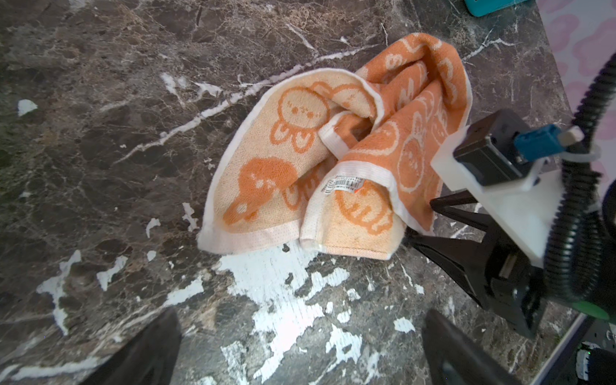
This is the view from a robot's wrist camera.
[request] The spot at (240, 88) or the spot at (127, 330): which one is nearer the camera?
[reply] spot at (127, 330)
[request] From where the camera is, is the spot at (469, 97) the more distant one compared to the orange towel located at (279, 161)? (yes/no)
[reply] Yes
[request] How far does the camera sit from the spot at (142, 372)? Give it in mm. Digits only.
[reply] 73
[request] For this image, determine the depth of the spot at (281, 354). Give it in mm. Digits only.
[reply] 199
